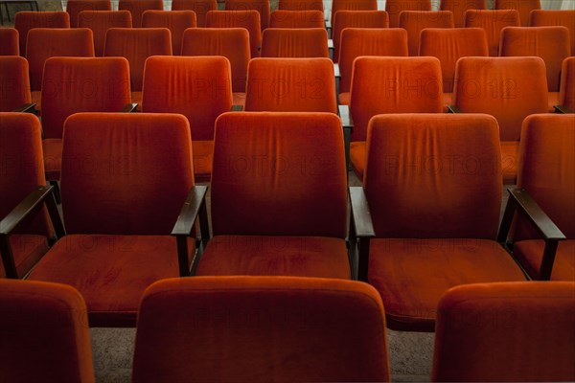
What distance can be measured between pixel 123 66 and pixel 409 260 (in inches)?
67.3

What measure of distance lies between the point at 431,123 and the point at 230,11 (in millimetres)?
2518

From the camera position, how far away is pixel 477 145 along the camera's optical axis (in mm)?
1610

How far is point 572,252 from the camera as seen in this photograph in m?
1.59

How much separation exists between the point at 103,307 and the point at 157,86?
4.39 feet

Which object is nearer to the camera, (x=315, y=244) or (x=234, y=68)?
(x=315, y=244)

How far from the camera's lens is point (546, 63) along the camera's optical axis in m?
3.06

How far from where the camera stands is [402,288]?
1441mm

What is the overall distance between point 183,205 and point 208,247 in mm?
189

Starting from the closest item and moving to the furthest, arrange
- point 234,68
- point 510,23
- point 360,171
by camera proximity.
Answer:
1. point 360,171
2. point 234,68
3. point 510,23

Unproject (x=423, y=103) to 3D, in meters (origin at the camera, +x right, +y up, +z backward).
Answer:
(0.65, 0.42, -2.34)

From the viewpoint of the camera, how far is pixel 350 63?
10.2 ft

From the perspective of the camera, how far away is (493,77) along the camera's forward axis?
2359 millimetres

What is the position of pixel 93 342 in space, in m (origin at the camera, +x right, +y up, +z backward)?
(-0.68, -0.53, -1.72)

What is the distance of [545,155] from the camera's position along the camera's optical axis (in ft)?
5.28

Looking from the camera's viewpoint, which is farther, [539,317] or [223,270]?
[223,270]

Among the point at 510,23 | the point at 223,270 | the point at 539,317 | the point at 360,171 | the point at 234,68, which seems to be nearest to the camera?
the point at 539,317

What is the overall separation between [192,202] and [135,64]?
197cm

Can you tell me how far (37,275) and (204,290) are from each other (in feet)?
3.40

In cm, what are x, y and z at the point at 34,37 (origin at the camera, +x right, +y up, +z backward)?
(-167, 102, -322)

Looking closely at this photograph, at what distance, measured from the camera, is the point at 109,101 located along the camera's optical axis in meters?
2.46

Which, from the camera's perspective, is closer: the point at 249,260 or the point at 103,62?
the point at 249,260

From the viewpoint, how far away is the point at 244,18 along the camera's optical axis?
3723mm
